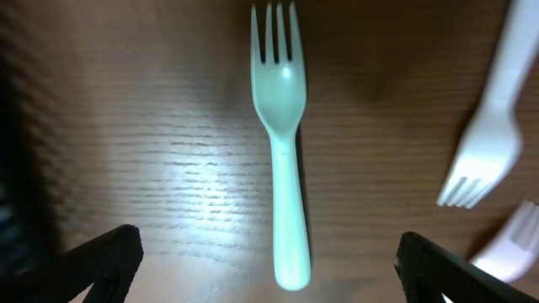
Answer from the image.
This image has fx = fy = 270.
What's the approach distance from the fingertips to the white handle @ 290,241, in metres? Something like 0.050 m.
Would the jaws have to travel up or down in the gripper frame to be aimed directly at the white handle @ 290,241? Move the gripper down.
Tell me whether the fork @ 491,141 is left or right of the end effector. The answer is right.
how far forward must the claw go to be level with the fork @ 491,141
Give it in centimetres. About 4.9 cm.
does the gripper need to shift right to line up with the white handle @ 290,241 Yes
